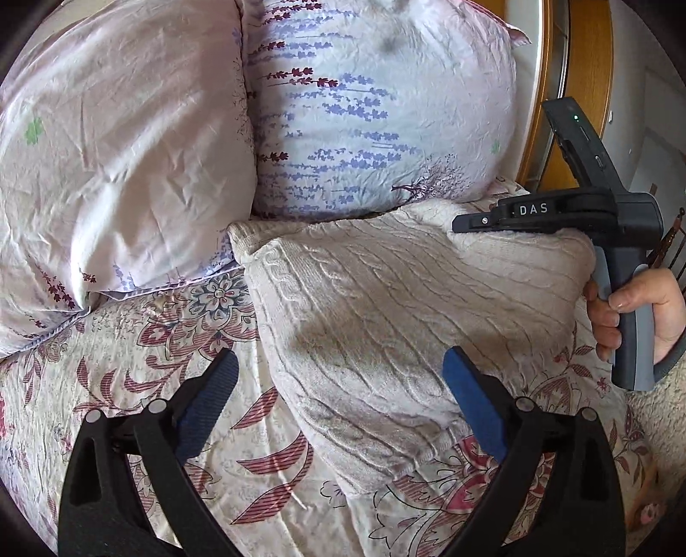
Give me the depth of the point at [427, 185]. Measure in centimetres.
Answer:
About 30.8 cm.
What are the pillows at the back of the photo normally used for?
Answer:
Supporting the head during sleep
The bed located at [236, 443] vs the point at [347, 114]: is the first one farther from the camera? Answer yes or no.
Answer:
no
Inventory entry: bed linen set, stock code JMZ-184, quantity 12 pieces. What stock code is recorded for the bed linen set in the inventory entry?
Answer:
The recorded stock code is JMZ-184.
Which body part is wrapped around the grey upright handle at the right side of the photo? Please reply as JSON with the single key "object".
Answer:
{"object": "hand"}
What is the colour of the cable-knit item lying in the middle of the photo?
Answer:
The cable-knit item is cream or off-white.
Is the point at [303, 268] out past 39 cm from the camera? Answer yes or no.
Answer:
no
